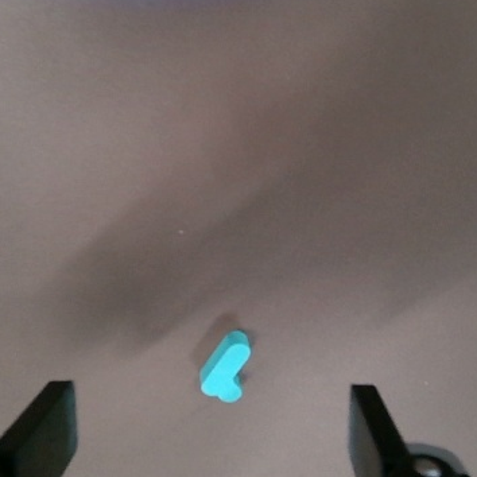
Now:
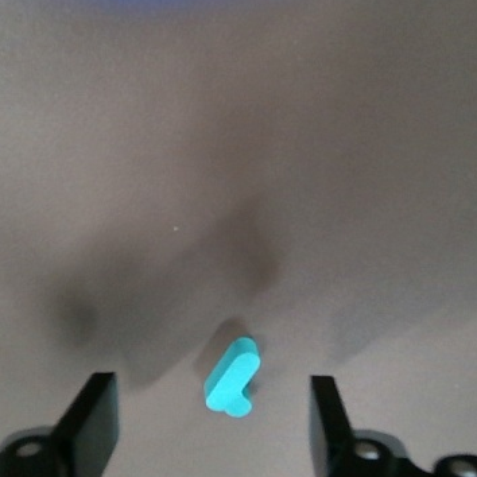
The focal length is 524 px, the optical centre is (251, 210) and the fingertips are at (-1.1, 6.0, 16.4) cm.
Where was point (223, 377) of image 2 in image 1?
[216, 366]
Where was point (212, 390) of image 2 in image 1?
[206, 377]
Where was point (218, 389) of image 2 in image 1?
[212, 376]
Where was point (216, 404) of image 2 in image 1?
[210, 390]
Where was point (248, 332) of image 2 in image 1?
[241, 325]
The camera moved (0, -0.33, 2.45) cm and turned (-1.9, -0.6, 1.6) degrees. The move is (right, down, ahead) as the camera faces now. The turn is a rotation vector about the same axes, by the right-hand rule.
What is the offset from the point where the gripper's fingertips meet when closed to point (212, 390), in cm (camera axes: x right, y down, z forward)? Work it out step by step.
Same point in image 1: (206, 377)
Lens distortion: small
Corrected for the turn = (206, 377) rotated by (1.9, 0.6, -1.6) degrees = (216, 359)
Disparity in y = 359 - 390 = -31 px
Pixels from centre = 359 - 210 = 149 px
Depth = (focal length × move down - pixels from centre × move ahead) / disparity = (524 × (-0.33) - 149 × 2.45) / (-31) = (-172.92 - 365.05) / (-31) = -537.97 / (-31) = 17.4 cm
Right of the camera = (x - centre x) × depth / focal length = (212 - 251) × 17.4 / 524 = -1.3 cm
Down from the camera = (y - centre y) × depth / focal length = (390 - 210) × 17.4 / 524 = 6.0 cm
From the fingertips = (right, down, depth) - fingertips = (-1.3, 6.0, 17.4) - (-1.1, 6.0, 16.4) = (-0.2, 0.0, 1.0) cm
Between the fingers? maybe
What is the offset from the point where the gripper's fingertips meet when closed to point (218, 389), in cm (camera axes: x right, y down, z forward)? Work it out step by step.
Same point in image 1: (212, 376)
Lens distortion: small
Corrected for the turn = (212, 376) rotated by (1.9, 0.6, -1.6) degrees = (222, 358)
Disparity in y = 358 - 389 = -31 px
Pixels from centre = 358 - 210 = 148 px
Depth = (focal length × move down - pixels from centre × move ahead) / disparity = (524 × (-0.33) - 148 × 2.45) / (-31) = (-172.92 - 362.6) / (-31) = -535.52 / (-31) = 17.3 cm
Right of the camera = (x - centre x) × depth / focal length = (218 - 251) × 17.3 / 524 = -1.1 cm
Down from the camera = (y - centre y) × depth / focal length = (389 - 210) × 17.3 / 524 = 5.9 cm
From the fingertips = (right, down, depth) - fingertips = (-1.1, 5.9, 17.3) - (-1.1, 6.0, 16.4) = (0.0, -0.1, 0.9) cm
Between the fingers? maybe
